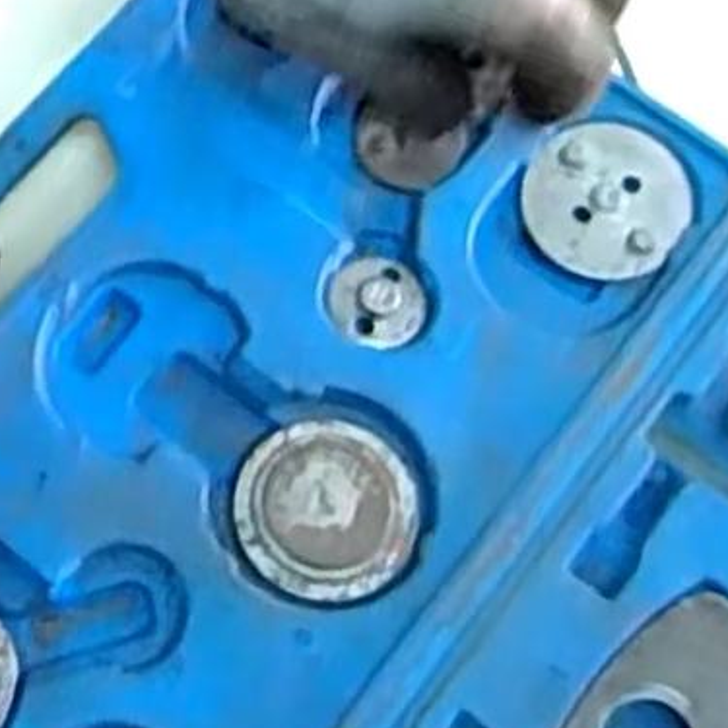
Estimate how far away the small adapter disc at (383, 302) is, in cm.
46.0
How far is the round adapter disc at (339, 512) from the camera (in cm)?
43.2
